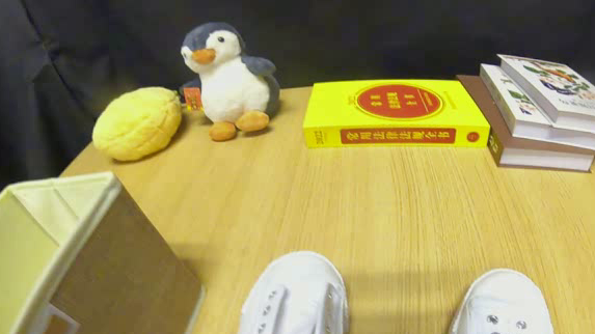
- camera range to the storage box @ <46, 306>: 0.139 m
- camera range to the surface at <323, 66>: 0.700 m
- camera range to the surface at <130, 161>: 0.575 m
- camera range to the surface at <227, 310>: 0.287 m
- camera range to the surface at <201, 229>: 0.393 m
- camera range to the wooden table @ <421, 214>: 0.348 m
